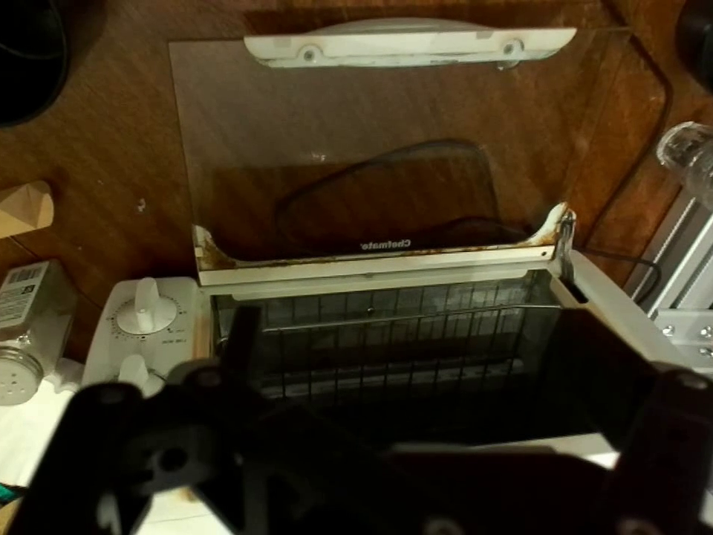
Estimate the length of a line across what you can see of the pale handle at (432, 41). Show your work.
True size ≈ 19.3 cm
Edges: (244, 43), (570, 41)
Size in pixels = √((570 − 244)² + (43 − 41)²) = 326 px
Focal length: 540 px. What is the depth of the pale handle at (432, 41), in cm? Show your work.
Depth = focal length × true size / size in pixels = 540 × 19.3 / 326 = 32.0 cm
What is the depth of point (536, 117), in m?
0.393
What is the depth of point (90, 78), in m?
0.338
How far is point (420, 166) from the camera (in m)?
0.405
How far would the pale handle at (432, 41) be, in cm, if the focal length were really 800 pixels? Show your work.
Depth = focal length × true size / size in pixels = 800 × 19.3 / 326 = 47.4 cm
